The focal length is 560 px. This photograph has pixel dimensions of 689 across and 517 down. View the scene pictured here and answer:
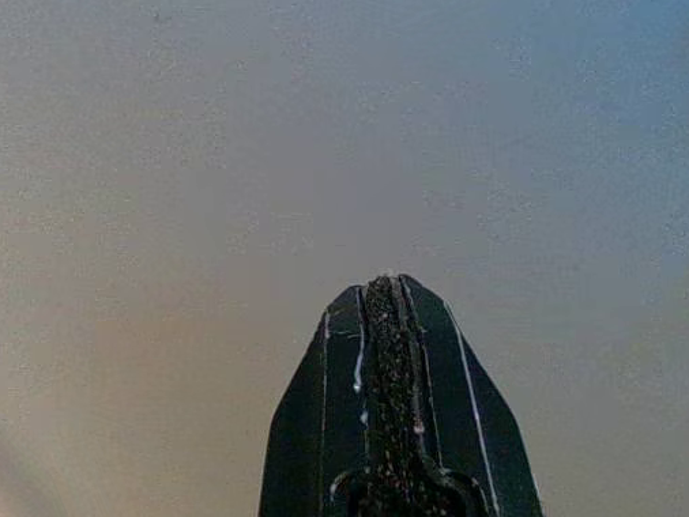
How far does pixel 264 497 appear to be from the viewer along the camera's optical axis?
0.233ft

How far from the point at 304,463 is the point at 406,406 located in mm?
15

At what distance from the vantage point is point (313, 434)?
0.073 meters

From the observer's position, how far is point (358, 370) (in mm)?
80

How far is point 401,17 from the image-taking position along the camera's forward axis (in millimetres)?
202

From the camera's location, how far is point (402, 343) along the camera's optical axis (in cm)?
8.2

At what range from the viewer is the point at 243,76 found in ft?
0.736

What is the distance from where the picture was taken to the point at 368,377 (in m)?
0.079

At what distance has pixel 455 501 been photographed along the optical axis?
67 mm

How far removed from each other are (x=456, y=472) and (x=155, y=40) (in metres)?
0.213

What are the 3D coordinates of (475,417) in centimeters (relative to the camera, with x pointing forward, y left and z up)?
(7.3, -1.7, -2.0)

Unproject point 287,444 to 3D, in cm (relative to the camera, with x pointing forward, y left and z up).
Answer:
(7.4, 0.8, -2.5)

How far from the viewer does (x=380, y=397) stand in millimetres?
76

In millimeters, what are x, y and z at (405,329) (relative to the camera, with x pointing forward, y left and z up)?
(83, -9, -11)
